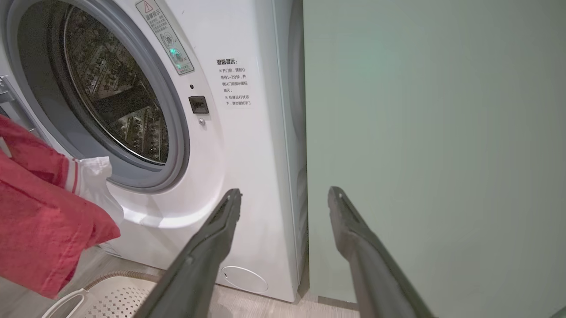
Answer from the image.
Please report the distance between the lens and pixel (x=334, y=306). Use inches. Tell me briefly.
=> That's 20.1 inches.
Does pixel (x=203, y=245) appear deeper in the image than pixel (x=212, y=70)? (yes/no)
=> no
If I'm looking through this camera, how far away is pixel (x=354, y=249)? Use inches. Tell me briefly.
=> It's about 2.9 inches away.
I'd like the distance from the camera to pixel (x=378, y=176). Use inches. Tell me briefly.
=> Around 10.0 inches.
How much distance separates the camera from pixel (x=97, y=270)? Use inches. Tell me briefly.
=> Maybe 25.7 inches.
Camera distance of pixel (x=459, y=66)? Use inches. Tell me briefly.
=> I'd estimate 6.9 inches.
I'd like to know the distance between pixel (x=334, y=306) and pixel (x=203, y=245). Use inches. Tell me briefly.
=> Roughly 22.2 inches in a straight line.
